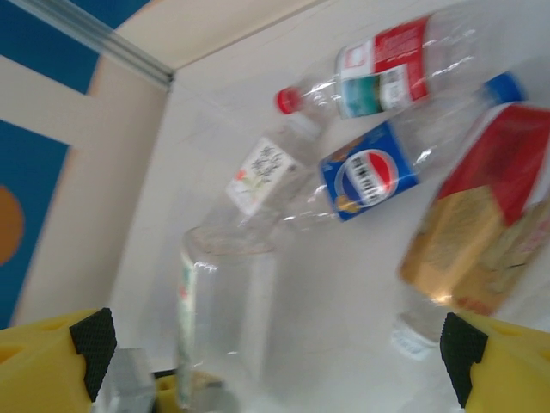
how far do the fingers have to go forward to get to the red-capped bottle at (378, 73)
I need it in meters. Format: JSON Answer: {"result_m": 0.274}
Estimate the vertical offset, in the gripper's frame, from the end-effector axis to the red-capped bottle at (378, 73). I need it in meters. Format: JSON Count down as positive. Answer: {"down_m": -0.041}
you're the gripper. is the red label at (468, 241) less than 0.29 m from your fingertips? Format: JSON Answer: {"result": true}
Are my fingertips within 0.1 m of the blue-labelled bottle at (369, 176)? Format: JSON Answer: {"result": false}
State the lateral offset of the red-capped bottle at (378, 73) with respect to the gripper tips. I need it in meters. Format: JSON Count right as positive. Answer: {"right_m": 0.096}
